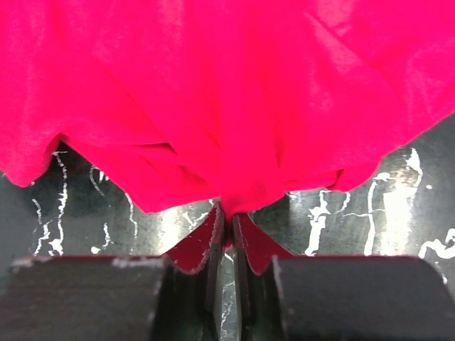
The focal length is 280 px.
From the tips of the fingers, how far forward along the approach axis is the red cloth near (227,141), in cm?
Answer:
The remaining forward travel before the fingers are even with the red cloth near (227,141) is 3.1 centimeters.
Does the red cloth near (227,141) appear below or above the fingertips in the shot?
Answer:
The red cloth near (227,141) appears above the fingertips in the shot.
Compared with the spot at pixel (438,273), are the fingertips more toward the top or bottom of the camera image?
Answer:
The fingertips are nearer the top of the camera image than the spot at pixel (438,273).
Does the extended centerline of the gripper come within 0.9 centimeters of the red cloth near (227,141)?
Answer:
no
